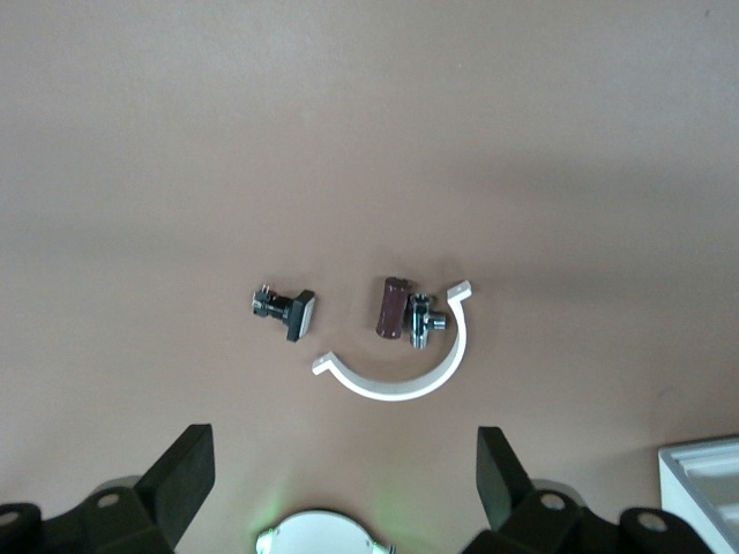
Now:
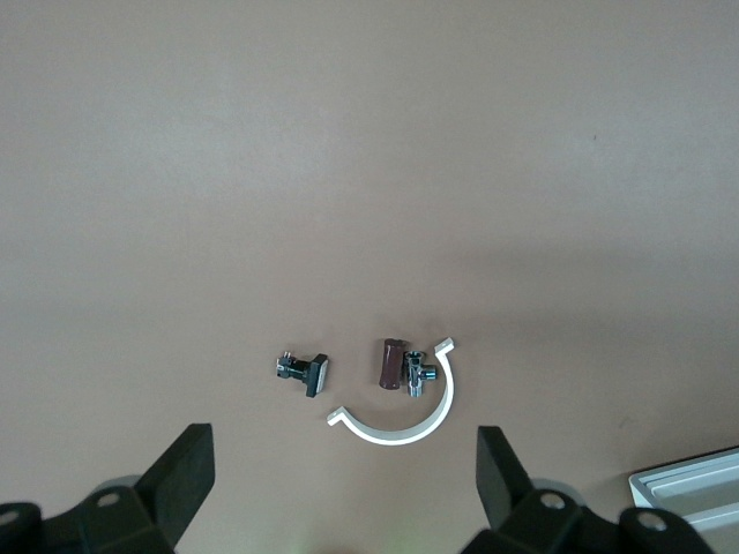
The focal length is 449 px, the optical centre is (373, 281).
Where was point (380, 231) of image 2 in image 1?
[388, 137]
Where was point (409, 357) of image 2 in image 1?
[414, 301]
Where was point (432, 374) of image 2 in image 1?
[441, 323]
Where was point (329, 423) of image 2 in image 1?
[314, 371]
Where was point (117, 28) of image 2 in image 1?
out of view
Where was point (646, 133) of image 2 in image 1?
out of view
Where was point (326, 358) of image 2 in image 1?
[312, 295]
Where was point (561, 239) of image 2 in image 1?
[629, 162]
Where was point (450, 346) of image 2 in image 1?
[467, 292]
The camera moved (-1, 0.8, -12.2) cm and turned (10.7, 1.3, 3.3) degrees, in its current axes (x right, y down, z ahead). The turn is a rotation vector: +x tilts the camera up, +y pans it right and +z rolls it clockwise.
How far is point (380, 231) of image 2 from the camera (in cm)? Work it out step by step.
Same point in image 1: (388, 137)
Lens distortion: small
Without the rotation = (388, 137) rotated by (-10.7, -1.3, -3.3) degrees = (372, 225)
Disparity in x = 372 - 380 = -8 px, too small to triangulate
Estimated depth ≈ 56.7 cm
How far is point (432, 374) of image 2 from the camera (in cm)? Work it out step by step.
Same point in image 1: (441, 323)
Lens distortion: small
Without the rotation = (441, 323) rotated by (-10.7, -1.3, -3.3) degrees = (438, 406)
Disparity in y = 406 - 374 = 32 px
Pixels from centre = 406 - 281 = 125 px
Depth = (focal length × move down - pixels from centre × move ahead) / disparity = (449 × 0.8 - 125 × (-12.2)) / 32 = (359.2 - (-1525)) / 32 = 1884.2 / 32 = 58.9 cm
